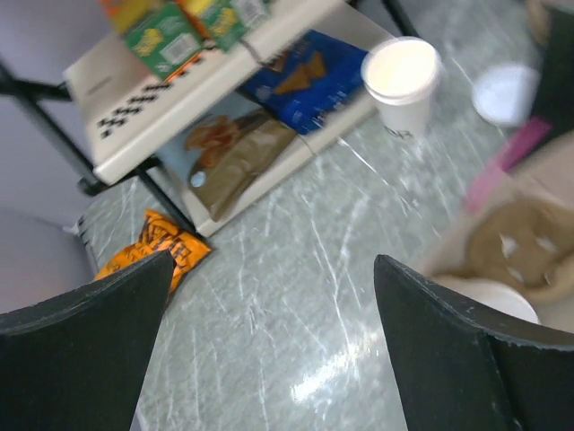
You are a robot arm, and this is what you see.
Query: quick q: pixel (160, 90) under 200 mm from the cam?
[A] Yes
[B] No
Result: [B] No
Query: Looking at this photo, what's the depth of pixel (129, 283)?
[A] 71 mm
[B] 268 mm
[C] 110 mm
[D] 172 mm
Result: [C] 110 mm
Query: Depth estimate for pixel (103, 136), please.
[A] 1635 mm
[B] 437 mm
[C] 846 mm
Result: [B] 437 mm
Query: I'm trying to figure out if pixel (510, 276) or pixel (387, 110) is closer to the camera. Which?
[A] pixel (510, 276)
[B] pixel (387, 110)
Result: [A] pixel (510, 276)
